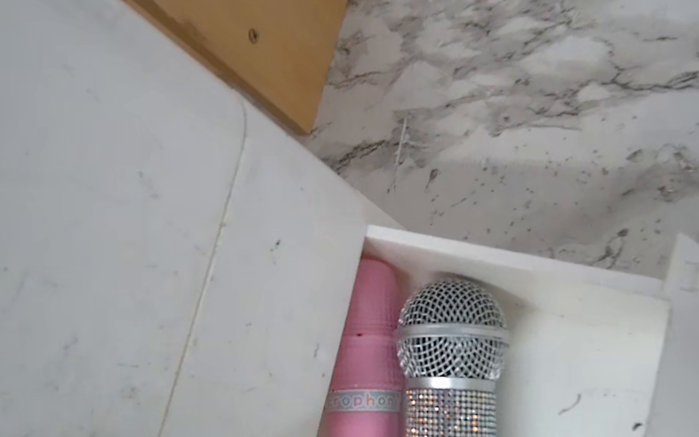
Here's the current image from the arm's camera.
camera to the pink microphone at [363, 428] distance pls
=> Its depth is about 22.9 centimetres.
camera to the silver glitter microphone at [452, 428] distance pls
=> Its depth is about 20.5 centimetres.
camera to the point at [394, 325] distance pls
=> Its depth is about 24.8 centimetres.
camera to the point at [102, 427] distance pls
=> Its depth is about 13.4 centimetres.
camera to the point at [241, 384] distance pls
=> Its depth is about 17.2 centimetres.
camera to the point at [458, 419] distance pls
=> Its depth is about 20.5 centimetres.
